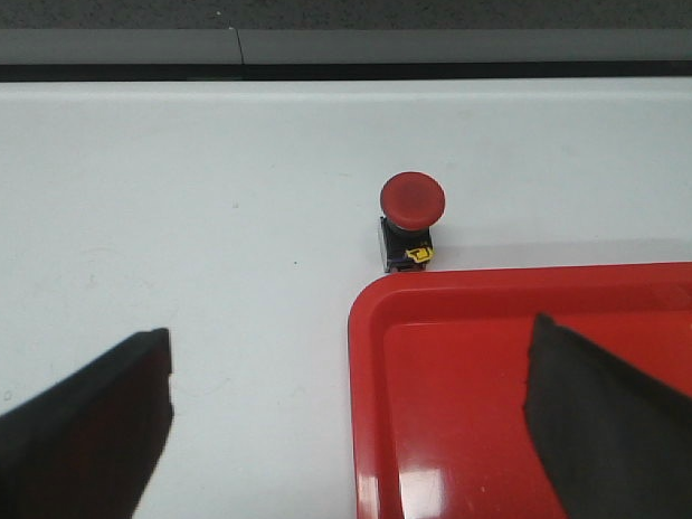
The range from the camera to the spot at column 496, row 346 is 35.8cm.
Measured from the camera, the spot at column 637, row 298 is 35.5cm away.
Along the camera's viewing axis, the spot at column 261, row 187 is 40.9cm out.
